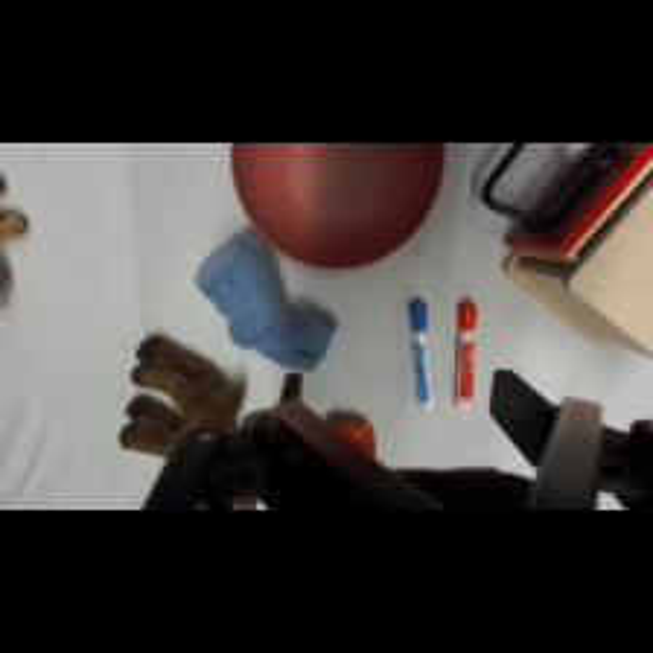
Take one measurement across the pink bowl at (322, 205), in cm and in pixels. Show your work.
Actual size ≈ 15.9 cm
Edges: (246, 205), (429, 205)
Size in the image = 429 - 246 = 183 px
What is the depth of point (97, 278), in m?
0.373
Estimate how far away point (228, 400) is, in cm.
36.9
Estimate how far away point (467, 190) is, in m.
0.349
